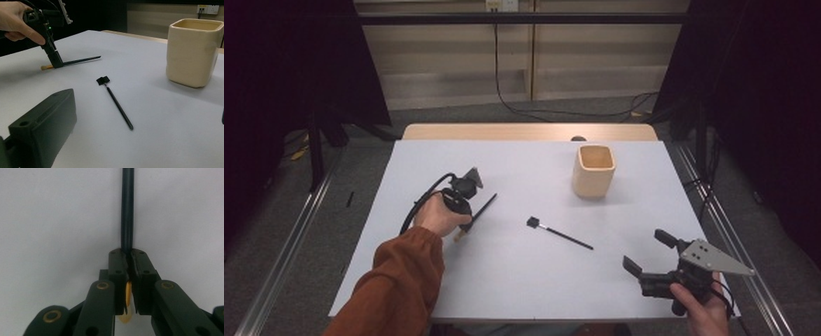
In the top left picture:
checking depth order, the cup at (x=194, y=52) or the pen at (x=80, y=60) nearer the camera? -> the cup
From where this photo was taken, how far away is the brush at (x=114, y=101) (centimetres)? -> about 27.0 cm
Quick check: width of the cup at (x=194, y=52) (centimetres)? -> about 8.6 cm
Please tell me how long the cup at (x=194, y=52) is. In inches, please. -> about 5.3 in
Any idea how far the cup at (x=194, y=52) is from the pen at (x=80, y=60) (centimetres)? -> about 29.7 cm
